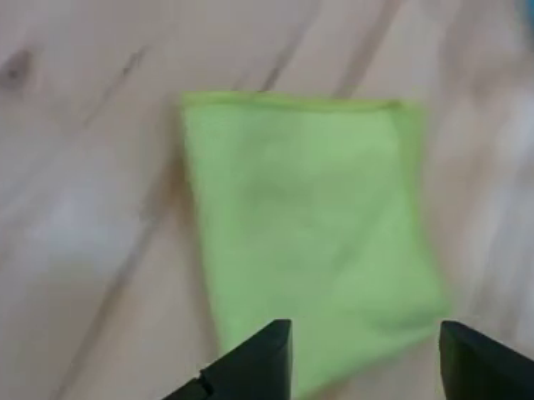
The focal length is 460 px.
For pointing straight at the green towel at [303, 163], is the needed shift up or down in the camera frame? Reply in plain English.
Up, in the image.
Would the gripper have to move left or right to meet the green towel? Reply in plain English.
My answer: left.
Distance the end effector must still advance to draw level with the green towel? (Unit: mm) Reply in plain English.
That'd be 150 mm.
